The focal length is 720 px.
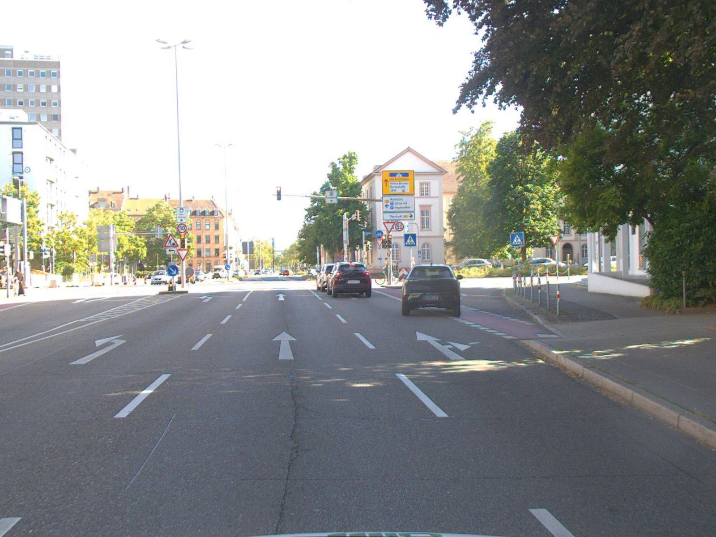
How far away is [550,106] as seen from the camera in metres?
12.5

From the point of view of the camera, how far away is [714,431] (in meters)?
6.50

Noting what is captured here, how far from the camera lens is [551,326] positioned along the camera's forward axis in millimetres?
18403

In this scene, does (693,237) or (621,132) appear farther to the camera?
(693,237)

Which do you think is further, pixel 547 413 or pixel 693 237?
pixel 693 237

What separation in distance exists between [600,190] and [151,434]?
16724 millimetres

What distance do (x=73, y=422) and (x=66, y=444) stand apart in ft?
2.74

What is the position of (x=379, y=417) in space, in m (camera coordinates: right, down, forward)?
(0.22, 1.47, 7.49)

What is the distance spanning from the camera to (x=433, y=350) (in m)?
13.1

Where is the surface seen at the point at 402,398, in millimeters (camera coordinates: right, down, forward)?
(517, 1457, 8542)

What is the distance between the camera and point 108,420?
23.8 feet

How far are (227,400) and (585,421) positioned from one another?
3.89m

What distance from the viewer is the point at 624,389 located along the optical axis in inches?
343

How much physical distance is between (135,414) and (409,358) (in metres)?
5.62

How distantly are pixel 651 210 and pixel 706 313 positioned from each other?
20.0ft

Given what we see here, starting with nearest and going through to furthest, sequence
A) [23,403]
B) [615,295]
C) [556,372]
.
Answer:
[23,403] → [556,372] → [615,295]

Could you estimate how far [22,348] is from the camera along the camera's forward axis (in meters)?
14.2

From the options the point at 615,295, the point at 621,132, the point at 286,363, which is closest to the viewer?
the point at 286,363

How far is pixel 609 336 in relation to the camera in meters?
14.8

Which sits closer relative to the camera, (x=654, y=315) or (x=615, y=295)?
(x=654, y=315)

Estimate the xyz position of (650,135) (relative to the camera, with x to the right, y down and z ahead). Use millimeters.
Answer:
(6762, -2926, 16779)

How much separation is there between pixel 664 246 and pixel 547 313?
11.8 ft

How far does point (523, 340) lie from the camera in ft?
49.5
